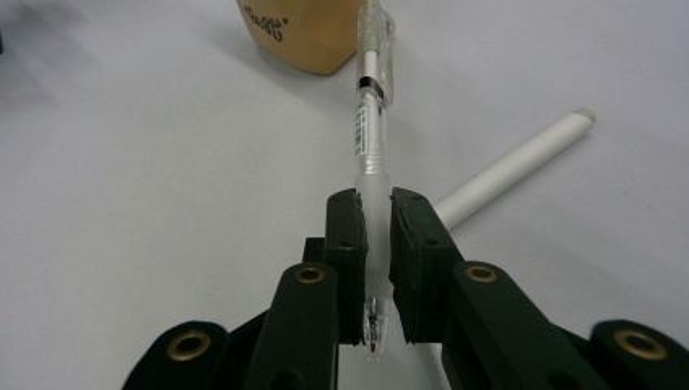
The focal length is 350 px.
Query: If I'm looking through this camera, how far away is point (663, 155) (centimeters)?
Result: 16.1 cm
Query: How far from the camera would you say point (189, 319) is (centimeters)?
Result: 15.6 cm
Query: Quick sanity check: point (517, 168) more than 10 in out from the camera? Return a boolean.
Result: false
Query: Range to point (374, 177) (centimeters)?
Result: 9.5 cm
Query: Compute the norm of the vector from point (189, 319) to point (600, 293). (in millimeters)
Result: 171 mm
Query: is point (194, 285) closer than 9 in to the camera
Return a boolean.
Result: true
